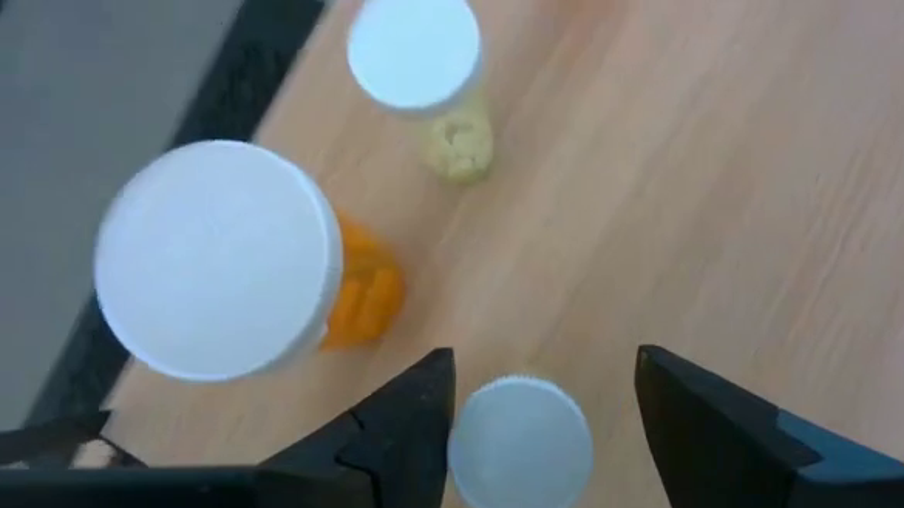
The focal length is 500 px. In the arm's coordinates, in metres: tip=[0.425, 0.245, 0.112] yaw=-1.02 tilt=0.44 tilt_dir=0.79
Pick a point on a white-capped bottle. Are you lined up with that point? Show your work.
White-capped bottle: pixel (519, 450)
Spot straight below the gripper: (545, 369)
Offset right in the picture ≈ -0.005 m
Offset up in the picture ≈ -0.013 m
Picture right, in the arm's axes = (cos(yaw), sin(yaw)) = (cos(-1.02), sin(-1.02)) = (0.523, -0.852)
Picture up, in the arm's axes = (-sin(yaw), cos(yaw)) = (0.852, 0.523)
Move = offset right · picture right + offset up · picture up = -0.005 · (0.523, -0.852) + (-0.013) · (0.852, 0.523) = (-0.014, -0.003) m
New position = tip + move = (0.425, 0.245) + (-0.014, -0.003) = (0.411, 0.242) m
Distance to move = √((-0.014)² + (-0.003)²) = 0.014 m
Lined up (within 0.02 m)? 0.014 < 0.02, so yes
